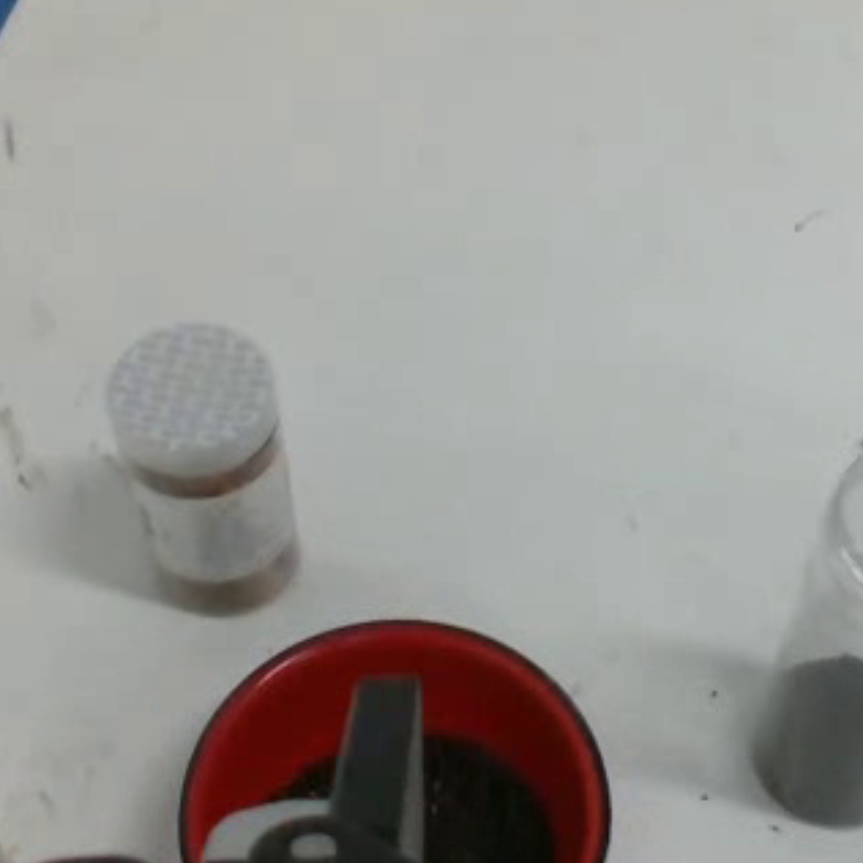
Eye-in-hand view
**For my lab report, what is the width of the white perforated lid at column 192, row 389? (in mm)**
61

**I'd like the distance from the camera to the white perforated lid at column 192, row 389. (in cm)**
63.8

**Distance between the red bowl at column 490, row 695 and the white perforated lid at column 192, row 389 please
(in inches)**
6.5

